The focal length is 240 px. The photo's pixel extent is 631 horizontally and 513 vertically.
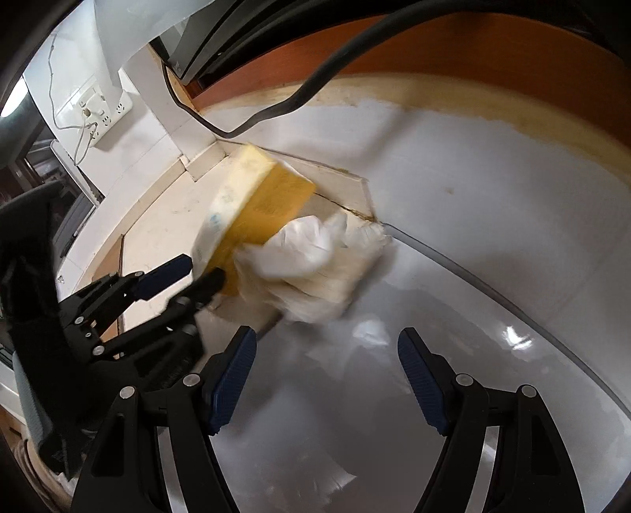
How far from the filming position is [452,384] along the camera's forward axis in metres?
0.066

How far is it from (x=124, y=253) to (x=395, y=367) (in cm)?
58.4

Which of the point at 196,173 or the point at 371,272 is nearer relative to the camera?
the point at 371,272

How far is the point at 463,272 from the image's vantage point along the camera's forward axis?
152 millimetres

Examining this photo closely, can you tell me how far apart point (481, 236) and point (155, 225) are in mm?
535

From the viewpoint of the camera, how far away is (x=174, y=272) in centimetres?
17.5

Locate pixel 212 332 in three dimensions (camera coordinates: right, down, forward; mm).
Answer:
(-98, 68, 212)

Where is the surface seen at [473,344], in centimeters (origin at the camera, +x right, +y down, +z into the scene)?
(9.7, 5.2, 12.3)

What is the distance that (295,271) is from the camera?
16.4 centimetres

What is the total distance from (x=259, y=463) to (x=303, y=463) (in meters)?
0.034

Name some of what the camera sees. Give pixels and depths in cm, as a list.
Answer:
- crumpled wrapper (316, 253): 16.5 cm

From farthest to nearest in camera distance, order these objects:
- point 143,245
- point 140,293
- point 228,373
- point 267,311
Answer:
point 143,245 > point 267,311 > point 140,293 > point 228,373

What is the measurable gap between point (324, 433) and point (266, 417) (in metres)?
0.044

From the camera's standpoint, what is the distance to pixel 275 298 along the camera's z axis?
17.0 centimetres

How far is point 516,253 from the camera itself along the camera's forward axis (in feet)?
0.343

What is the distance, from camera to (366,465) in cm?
10.7

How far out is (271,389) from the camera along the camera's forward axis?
0.158 meters

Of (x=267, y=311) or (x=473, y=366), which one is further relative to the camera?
(x=267, y=311)
